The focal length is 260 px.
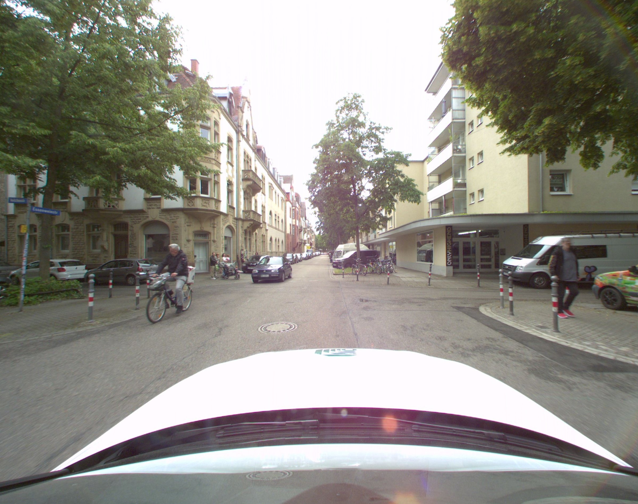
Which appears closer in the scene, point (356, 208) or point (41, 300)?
point (41, 300)

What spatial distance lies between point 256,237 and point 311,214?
1596 cm

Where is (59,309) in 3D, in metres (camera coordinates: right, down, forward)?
(-6.92, 1.52, 7.27)

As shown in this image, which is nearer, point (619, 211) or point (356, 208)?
point (619, 211)

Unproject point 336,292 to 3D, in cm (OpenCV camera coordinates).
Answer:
(67, 147, 953)

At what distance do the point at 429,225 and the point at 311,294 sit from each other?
10.2m

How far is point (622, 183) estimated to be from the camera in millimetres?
13537

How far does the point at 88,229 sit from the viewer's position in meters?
19.6

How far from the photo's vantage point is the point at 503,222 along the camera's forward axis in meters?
13.9

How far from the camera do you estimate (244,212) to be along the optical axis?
23.9 metres

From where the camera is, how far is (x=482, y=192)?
60.6 ft

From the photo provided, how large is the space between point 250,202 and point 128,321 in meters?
21.8

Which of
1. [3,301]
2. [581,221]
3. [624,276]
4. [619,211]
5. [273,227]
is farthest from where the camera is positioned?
[273,227]

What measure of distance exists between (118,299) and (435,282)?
42.4 feet

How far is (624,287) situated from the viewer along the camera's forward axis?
19.7ft

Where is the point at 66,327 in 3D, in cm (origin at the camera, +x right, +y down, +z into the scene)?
(-522, 155, 563)

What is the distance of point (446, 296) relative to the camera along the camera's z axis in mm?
8253

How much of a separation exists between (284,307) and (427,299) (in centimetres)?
440

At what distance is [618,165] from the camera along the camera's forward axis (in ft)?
32.3

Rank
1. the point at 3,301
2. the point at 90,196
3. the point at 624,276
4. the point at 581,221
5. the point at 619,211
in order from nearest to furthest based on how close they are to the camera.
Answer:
the point at 624,276
the point at 3,301
the point at 619,211
the point at 581,221
the point at 90,196

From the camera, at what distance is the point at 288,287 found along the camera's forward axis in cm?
1104

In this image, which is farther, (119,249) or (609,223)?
(119,249)

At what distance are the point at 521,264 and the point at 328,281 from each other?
8.78 metres
